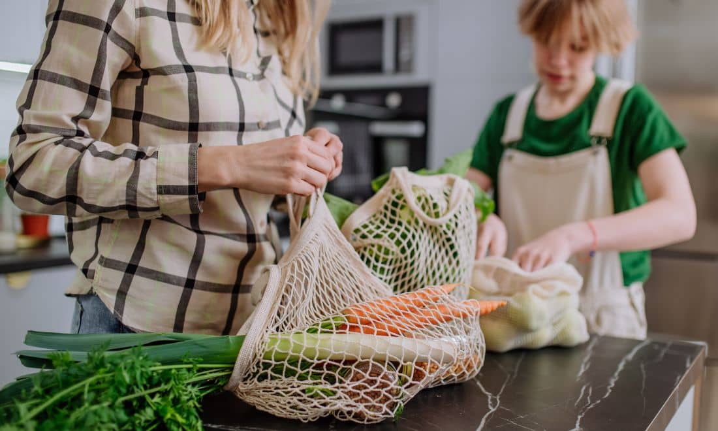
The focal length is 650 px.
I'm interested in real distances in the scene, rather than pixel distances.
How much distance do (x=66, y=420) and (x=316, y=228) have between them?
0.34 metres

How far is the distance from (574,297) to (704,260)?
1445 mm

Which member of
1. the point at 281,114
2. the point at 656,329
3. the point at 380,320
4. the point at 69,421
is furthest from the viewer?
the point at 656,329

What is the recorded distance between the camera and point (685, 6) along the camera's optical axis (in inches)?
84.9

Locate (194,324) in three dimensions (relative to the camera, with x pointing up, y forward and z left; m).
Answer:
(-0.14, 0.83, 0.21)

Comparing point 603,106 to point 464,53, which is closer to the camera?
point 603,106

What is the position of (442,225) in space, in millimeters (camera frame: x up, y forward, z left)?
(-13, 854, -110)

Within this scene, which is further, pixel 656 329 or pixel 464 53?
pixel 464 53

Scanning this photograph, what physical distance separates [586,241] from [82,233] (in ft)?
2.86

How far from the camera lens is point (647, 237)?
4.25 ft

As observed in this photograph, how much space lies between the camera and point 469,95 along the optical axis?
2.93 meters

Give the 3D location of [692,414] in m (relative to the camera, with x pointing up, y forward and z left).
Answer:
(-0.32, 1.04, -0.54)

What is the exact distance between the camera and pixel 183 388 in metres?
0.61

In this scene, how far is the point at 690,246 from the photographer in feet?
7.19

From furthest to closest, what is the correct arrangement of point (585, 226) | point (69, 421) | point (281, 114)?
point (585, 226), point (281, 114), point (69, 421)

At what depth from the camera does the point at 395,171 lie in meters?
0.87

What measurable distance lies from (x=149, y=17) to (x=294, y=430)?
498 millimetres

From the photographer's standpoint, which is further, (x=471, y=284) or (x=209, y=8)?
(x=471, y=284)

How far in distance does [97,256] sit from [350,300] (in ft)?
1.03

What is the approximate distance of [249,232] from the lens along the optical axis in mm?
874

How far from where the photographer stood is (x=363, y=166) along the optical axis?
3.01 m

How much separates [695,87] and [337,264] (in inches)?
73.3

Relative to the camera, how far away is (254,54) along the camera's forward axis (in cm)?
89
